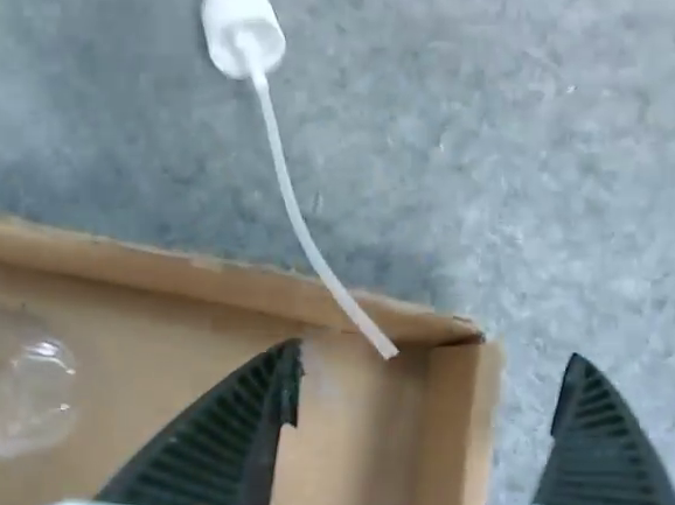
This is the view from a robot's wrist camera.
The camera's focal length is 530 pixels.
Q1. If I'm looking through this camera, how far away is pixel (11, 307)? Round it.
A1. Maybe 16 cm.

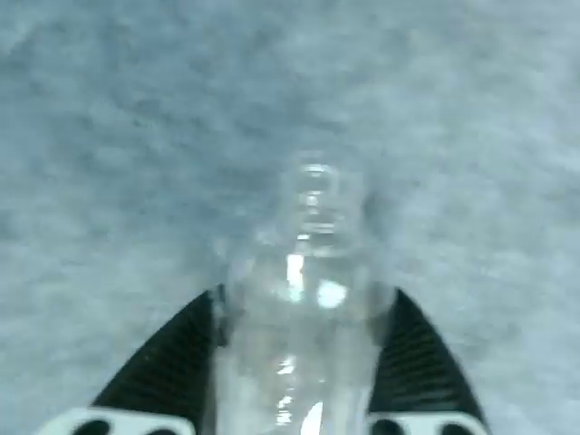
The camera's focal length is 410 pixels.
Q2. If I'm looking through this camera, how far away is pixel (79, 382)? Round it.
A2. Maybe 16 cm.

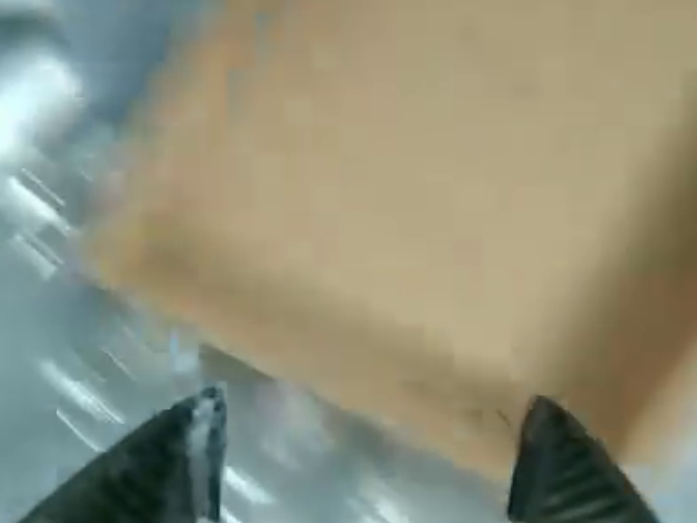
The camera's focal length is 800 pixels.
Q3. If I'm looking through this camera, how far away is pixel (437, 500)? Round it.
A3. Maybe 25 cm.

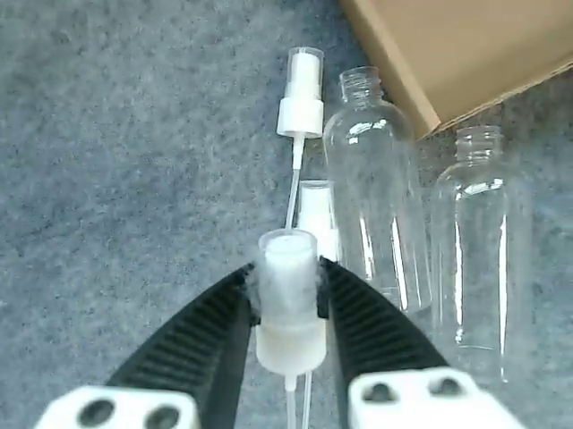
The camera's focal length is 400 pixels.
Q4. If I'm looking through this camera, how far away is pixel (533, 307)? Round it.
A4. Maybe 20 cm.

